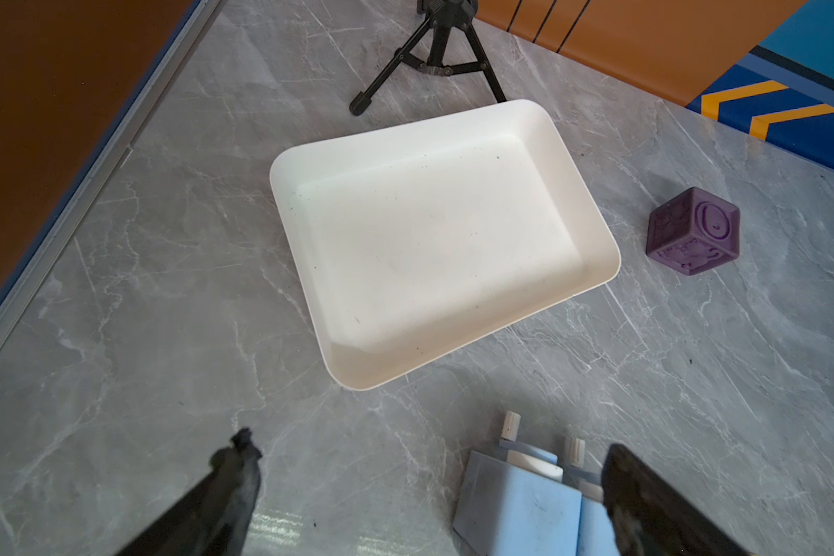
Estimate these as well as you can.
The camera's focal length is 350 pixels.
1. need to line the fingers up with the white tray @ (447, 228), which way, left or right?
I'd say right.
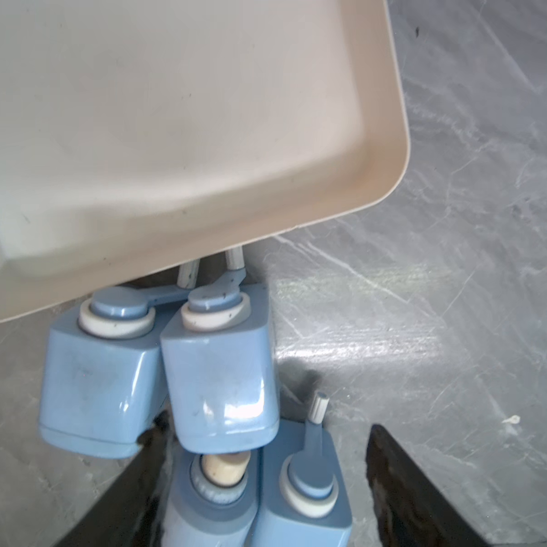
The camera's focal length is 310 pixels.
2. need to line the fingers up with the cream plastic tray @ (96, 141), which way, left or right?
I'd say left.
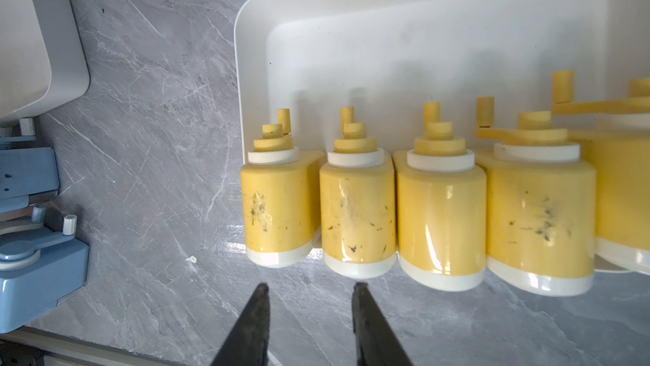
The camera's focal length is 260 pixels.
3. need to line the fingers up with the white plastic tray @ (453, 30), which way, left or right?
I'd say right.
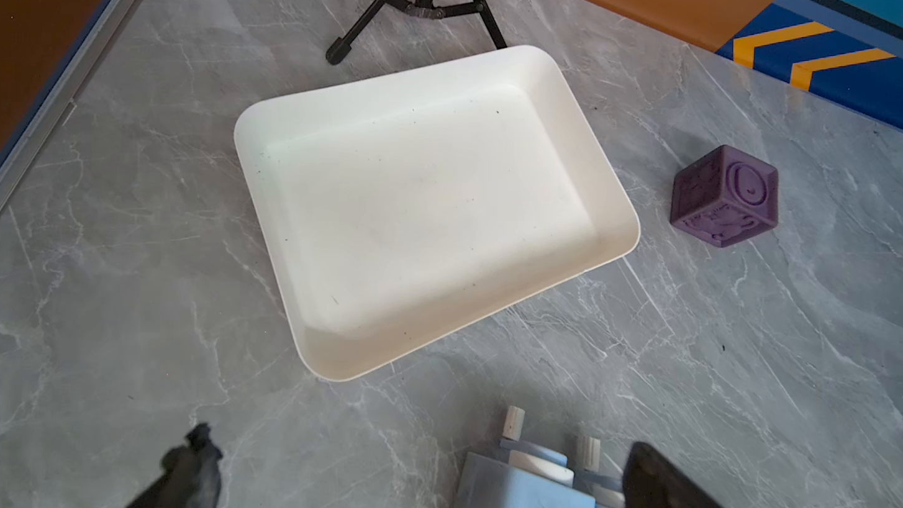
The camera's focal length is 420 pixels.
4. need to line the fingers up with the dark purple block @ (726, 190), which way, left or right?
I'd say right.
